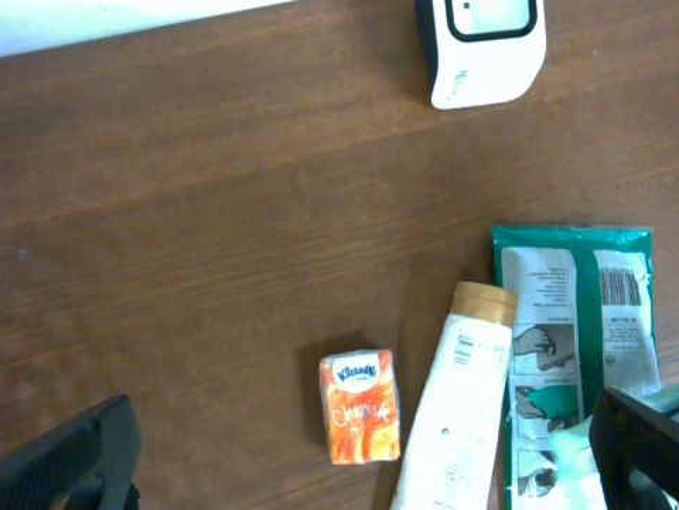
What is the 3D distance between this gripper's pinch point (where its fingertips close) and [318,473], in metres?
0.285

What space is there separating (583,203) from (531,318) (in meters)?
0.123

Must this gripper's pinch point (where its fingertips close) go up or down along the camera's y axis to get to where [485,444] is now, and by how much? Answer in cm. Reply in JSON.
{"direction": "down", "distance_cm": 10.3}

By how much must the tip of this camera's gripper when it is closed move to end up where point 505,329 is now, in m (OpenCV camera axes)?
(0.118, 0.021, 0.236)

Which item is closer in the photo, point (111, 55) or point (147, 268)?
point (147, 268)

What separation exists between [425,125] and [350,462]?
28.2 centimetres

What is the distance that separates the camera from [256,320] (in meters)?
0.368

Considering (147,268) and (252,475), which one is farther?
(147,268)

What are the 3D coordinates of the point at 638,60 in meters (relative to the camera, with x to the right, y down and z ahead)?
(0.290, -0.189, 0.424)

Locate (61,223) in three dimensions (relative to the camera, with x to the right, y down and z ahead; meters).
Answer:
(-0.221, -0.025, 0.379)

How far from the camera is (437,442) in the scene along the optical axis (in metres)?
0.329

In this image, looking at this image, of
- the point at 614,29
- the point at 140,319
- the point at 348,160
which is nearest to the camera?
the point at 140,319

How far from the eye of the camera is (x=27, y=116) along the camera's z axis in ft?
1.295

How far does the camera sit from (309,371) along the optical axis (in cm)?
36.2

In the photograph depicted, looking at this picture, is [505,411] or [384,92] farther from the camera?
[384,92]

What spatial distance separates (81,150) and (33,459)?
1.247 ft

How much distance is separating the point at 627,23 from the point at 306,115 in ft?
1.084

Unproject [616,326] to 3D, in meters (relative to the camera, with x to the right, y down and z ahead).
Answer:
(0.224, 0.058, 0.356)

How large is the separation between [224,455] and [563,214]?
342 mm

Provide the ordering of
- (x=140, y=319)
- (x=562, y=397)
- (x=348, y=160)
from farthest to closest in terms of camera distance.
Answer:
(x=348, y=160)
(x=140, y=319)
(x=562, y=397)

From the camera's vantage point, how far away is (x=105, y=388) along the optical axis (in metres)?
0.355

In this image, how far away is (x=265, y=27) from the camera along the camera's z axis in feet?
1.368

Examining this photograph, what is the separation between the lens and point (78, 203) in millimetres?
382

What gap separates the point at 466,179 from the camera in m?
0.395

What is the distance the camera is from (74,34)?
0.400 m

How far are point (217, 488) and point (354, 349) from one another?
0.143 m

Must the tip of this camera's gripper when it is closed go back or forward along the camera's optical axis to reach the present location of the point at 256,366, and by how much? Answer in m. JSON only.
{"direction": "forward", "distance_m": 0.266}
